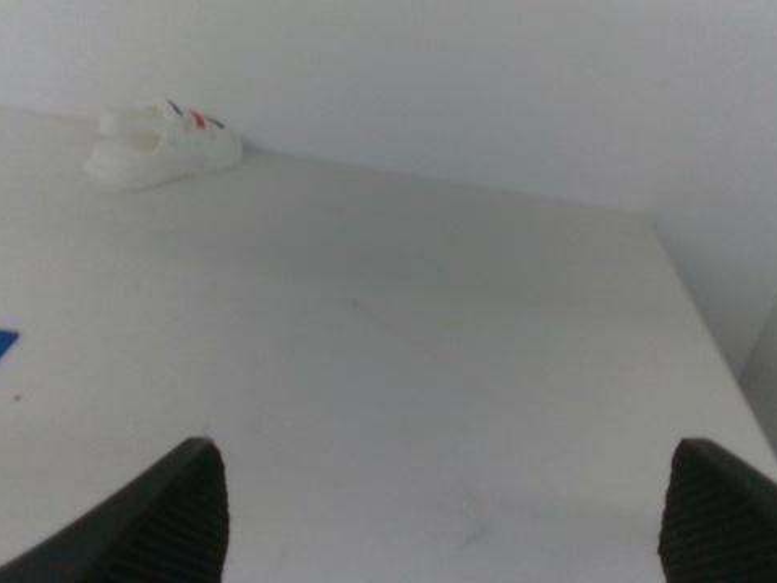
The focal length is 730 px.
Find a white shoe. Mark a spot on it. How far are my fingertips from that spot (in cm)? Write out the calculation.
Where the fingertips would meet: pixel (445, 491), depth ≈ 11.9 cm
White shoe: pixel (164, 144), depth ≈ 53.3 cm
Ahead = object depth − fingertip depth = 53.3 − 11.9 = 41.4 cm
Right of the fingertips ≈ -17.9 cm
Down from the fingertips ≈ -14.1 cm
Total distance = √(ahead² + right² + down²) = √(41.4² + (-17.9)² + (-14.1)²) = 47.3 cm
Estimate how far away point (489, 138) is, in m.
0.614
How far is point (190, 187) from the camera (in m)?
0.550
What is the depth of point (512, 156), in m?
0.620
